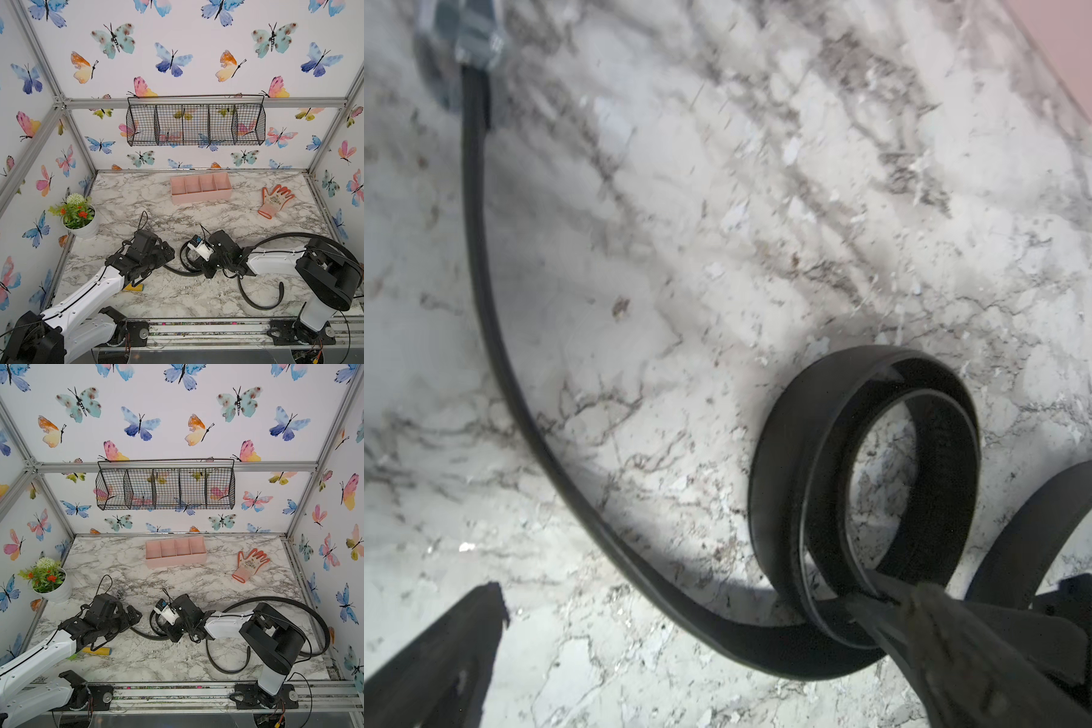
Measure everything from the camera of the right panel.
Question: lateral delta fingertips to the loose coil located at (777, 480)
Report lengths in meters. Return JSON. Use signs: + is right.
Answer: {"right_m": 0.033}

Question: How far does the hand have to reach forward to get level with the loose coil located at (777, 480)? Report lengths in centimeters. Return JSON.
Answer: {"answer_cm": 7.0}

